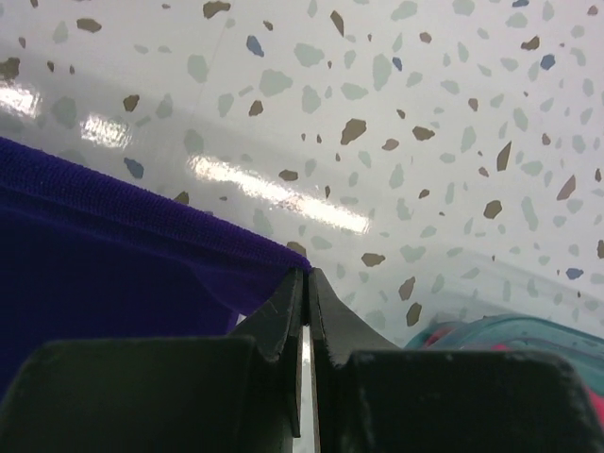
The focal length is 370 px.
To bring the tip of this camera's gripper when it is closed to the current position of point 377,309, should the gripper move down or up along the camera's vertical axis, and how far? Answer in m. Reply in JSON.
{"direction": "down", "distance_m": 0.044}

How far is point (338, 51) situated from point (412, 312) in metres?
0.213

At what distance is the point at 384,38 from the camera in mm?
280

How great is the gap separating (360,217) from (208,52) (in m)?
0.160

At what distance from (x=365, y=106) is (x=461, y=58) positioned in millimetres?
93

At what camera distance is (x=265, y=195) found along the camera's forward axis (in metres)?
0.270

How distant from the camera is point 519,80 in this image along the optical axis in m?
0.311

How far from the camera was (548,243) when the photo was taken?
33.4 cm

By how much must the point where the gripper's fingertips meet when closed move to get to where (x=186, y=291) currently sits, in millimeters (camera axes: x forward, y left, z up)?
(84, 76, -19)

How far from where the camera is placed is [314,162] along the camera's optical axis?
0.276m

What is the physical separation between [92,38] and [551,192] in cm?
37.9

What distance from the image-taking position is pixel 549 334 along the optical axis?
240 mm

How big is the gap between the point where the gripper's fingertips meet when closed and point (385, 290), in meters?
0.165

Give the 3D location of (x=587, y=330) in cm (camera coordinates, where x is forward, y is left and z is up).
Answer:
(35.4, -26.9, -9.5)

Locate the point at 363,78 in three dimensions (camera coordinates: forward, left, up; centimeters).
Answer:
(27.9, -4.1, 11.6)

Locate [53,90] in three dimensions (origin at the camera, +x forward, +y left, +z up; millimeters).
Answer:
(232, 162, 90)

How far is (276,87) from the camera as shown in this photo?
0.869 feet

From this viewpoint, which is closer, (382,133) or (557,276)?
(382,133)

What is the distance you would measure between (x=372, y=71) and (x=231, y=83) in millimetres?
106

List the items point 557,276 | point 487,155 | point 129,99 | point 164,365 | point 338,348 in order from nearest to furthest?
point 164,365 < point 338,348 < point 129,99 < point 487,155 < point 557,276

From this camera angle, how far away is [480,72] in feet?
0.989

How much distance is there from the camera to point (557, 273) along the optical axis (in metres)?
0.339

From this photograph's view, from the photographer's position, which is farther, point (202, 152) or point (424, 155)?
point (424, 155)

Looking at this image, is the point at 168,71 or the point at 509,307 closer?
the point at 168,71

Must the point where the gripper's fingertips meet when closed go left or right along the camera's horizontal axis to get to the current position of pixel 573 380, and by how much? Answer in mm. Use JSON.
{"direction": "right", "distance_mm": 24}

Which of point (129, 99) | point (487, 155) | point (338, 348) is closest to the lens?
point (338, 348)

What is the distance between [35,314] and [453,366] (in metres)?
0.287
